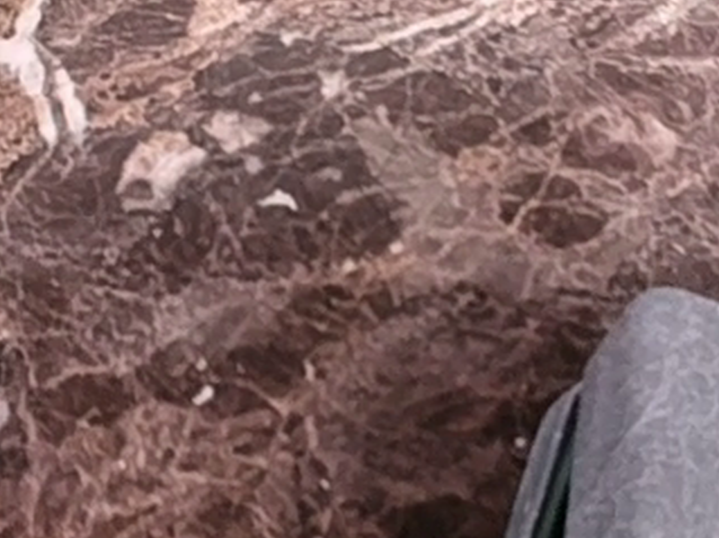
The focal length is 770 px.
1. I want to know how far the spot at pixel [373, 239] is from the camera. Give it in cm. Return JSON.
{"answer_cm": 13.0}
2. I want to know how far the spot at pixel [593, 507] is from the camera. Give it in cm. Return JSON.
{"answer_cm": 7.2}
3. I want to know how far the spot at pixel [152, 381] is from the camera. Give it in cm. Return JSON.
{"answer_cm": 11.9}
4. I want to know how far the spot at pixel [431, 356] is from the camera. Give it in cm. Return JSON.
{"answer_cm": 12.3}
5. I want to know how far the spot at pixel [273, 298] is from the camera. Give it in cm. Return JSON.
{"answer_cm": 12.5}
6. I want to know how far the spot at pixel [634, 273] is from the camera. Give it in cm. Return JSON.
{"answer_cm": 13.1}
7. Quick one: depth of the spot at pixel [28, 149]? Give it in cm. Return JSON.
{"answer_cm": 13.2}
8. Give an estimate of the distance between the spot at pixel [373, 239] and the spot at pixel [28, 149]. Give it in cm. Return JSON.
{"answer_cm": 6.5}
